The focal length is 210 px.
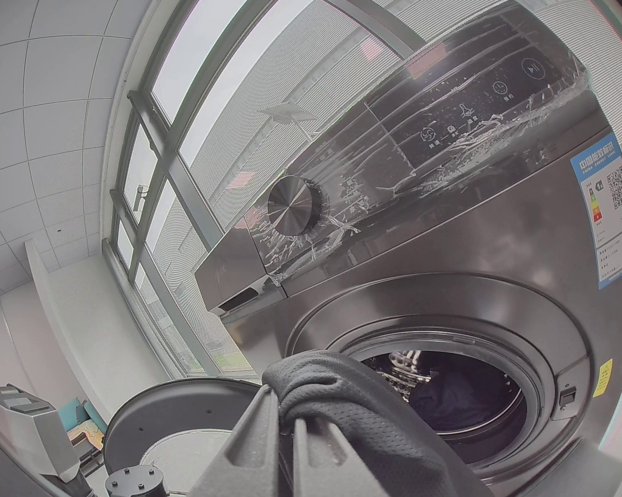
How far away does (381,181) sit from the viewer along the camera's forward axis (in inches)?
6.55

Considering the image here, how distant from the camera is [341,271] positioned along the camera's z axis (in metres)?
0.21

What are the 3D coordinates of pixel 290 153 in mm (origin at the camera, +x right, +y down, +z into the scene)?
(-95, -480, 1027)

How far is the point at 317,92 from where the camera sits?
87.7cm

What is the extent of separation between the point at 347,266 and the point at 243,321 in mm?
222

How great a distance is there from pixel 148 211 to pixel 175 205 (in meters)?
0.63

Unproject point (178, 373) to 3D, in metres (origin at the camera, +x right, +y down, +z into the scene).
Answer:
(-2.115, 2.007, 2.662)

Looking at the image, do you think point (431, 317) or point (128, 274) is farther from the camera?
point (128, 274)

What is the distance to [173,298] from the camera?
2.13 metres

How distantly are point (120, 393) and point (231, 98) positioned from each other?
4.05 m

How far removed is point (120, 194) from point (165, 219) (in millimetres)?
1342

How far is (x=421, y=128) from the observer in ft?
0.47

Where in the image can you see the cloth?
[378, 443]

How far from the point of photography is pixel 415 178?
152 millimetres

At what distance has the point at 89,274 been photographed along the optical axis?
249.4 cm

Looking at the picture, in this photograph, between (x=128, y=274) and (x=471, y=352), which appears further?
(x=128, y=274)

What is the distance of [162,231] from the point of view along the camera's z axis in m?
1.87

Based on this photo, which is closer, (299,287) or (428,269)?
(428,269)
